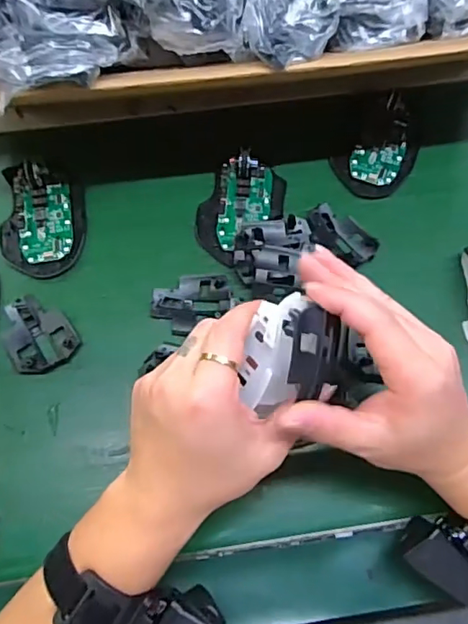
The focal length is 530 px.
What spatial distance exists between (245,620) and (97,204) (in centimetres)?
35.8

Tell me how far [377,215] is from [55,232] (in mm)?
286

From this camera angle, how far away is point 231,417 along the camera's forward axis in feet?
0.948

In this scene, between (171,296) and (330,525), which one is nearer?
(330,525)

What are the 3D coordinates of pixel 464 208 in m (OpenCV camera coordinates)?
(0.209, -0.094, 0.481)

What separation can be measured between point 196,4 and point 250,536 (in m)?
0.376

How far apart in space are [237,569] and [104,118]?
43.2cm

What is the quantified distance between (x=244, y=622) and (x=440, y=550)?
0.140m

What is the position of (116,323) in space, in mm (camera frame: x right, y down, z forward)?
(-98, 10, 443)

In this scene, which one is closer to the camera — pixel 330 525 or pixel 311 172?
pixel 330 525

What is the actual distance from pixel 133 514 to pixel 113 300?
20.1 cm

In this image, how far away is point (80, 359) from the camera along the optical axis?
43.3 cm

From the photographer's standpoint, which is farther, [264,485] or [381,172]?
[381,172]

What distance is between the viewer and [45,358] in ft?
1.415

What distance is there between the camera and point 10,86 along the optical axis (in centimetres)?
34.9

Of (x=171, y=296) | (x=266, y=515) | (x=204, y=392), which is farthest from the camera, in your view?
(x=171, y=296)

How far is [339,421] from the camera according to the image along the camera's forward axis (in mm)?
300

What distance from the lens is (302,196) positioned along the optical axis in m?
0.485

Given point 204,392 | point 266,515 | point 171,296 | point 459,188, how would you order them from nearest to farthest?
1. point 204,392
2. point 266,515
3. point 171,296
4. point 459,188

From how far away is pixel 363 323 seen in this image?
292mm

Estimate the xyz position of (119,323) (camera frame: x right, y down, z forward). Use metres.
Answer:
(-0.096, 0.010, 0.443)

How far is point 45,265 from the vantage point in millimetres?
457

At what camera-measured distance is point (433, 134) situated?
527 mm
